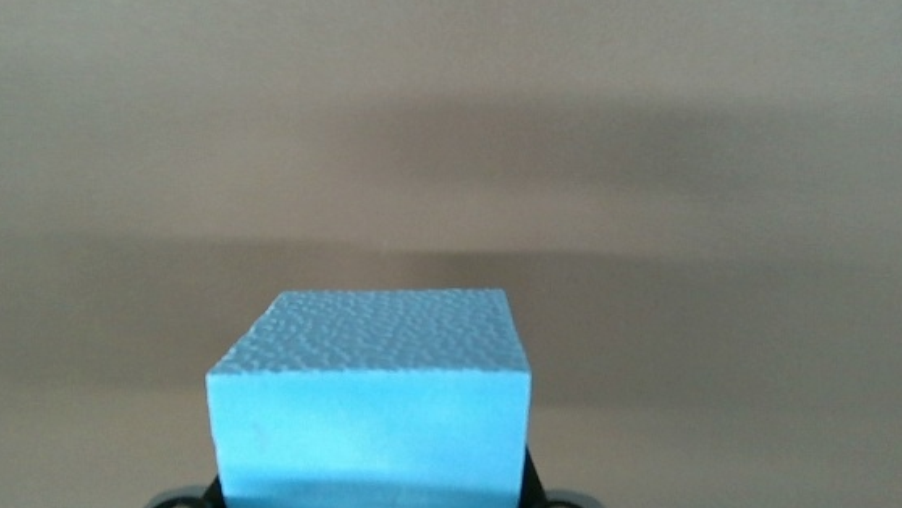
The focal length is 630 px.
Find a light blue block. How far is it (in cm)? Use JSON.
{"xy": [369, 411], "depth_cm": 10.9}
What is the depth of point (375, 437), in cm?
11.0
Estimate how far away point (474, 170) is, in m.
0.23
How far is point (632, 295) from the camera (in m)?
0.25
